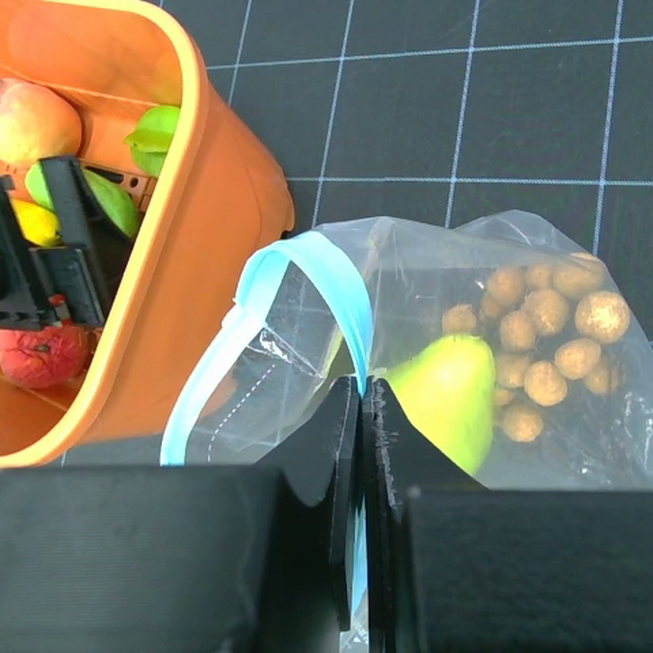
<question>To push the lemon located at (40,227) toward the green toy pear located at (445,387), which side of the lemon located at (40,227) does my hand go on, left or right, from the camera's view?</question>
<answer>left</answer>
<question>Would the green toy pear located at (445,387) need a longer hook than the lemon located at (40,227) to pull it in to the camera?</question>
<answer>no</answer>
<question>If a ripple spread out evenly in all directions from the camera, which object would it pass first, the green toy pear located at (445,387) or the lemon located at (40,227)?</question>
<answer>the green toy pear</answer>
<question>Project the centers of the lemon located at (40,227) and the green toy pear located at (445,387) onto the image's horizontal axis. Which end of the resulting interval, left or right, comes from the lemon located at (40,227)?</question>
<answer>left</answer>
